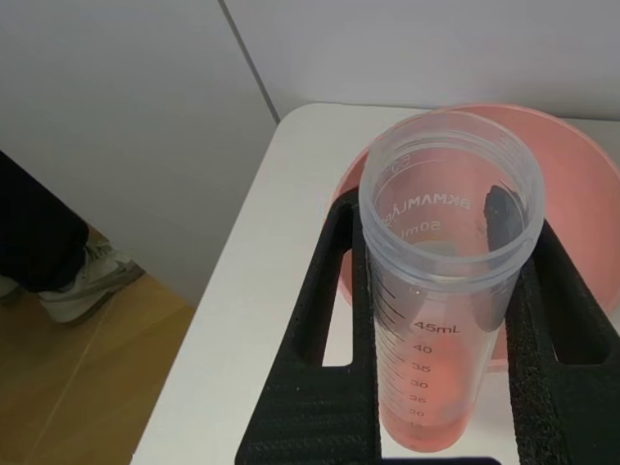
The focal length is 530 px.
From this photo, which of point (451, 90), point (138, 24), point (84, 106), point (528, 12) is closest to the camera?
point (528, 12)

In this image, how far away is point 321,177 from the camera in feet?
1.268

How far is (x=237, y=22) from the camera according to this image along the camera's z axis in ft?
1.225

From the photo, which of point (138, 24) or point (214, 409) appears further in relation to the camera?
point (138, 24)

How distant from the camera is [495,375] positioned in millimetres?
286

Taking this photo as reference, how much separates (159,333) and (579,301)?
123.9 centimetres

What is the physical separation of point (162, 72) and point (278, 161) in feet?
0.421

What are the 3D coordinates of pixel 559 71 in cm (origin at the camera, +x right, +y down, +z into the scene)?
(16.3, -10.6, 32.3)

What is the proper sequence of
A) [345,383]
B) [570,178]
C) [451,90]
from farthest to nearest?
1. [451,90]
2. [570,178]
3. [345,383]

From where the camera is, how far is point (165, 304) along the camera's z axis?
128.2 centimetres

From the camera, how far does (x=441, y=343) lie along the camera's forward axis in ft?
0.351

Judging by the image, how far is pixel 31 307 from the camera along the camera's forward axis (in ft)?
4.610

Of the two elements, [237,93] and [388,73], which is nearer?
[388,73]

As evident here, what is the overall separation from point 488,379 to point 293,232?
0.526 ft

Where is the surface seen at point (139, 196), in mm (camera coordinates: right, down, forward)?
(-204, -44, 682)

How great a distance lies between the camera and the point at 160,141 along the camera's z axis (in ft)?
1.787

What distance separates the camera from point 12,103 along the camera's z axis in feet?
1.837

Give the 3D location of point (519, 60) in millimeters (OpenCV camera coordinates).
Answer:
(137, -112, 326)

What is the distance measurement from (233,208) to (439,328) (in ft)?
1.795

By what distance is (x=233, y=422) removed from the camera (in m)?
0.315

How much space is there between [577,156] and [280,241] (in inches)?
7.79

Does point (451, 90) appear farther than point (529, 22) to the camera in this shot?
Yes

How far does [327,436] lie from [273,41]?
35.0 cm
